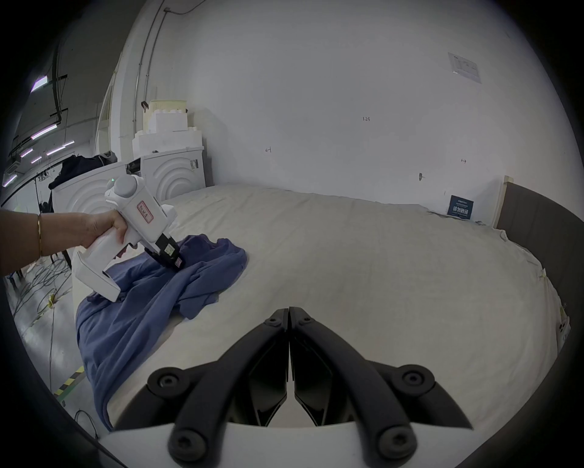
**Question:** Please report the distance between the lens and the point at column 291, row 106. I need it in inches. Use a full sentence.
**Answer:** Seen from the camera, the point at column 291, row 106 lies at a depth of 35.7 in.

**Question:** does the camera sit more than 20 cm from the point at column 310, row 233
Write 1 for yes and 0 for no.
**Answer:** 1

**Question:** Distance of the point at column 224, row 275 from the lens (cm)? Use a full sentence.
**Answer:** The estimated depth of the point at column 224, row 275 from the camera is 29.7 cm.

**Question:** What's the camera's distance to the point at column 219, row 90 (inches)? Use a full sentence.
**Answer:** From the lens, the point at column 219, row 90 is about 41.1 in away.

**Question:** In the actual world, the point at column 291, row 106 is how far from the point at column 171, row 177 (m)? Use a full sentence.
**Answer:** The 3D distance between the point at column 291, row 106 and the point at column 171, row 177 comes to 0.970 m.

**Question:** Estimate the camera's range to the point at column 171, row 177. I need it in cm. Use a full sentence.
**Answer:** The range from the camera to the point at column 171, row 177 is 101.6 cm.

